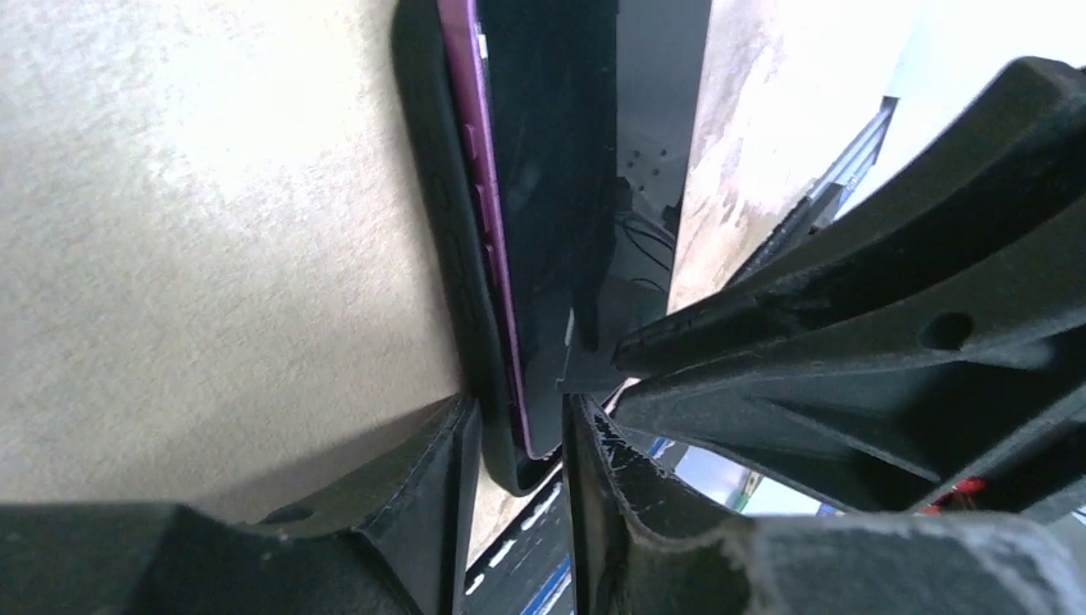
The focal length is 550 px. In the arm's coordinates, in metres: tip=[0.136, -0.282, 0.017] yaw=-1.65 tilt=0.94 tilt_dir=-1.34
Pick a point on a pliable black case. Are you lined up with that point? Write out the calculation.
Pliable black case: at (442, 231)
Going straight down, the gripper lands at: (522, 405)
Gap right in the image ≈ -0.013 m
Gap up in the image ≈ 0.053 m
Image right, in the arm's axes = (cos(yaw), sin(yaw)) = (cos(-1.65), sin(-1.65)) = (-0.079, -0.997)
Image up, in the arm's axes = (-sin(yaw), cos(yaw)) = (0.997, -0.079)
Move = gap right · image right + gap up · image up = -0.013 · (-0.079, -0.997) + 0.053 · (0.997, -0.079) = (0.054, 0.009) m
New position = tip + move = (0.136, -0.282) + (0.054, 0.009) = (0.190, -0.273) m
Distance to move = √(0.054² + 0.009²) = 0.055 m
Lined up (within 0.02 m)? 0.055 ≥ 0.02, so no
